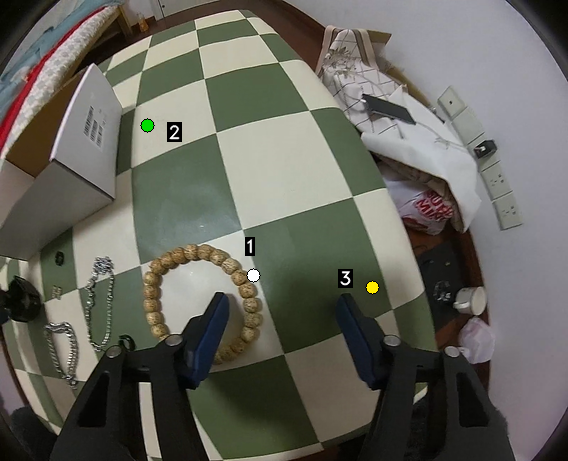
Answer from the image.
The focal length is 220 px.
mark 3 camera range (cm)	12.8
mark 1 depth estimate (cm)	12.6
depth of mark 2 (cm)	14.5
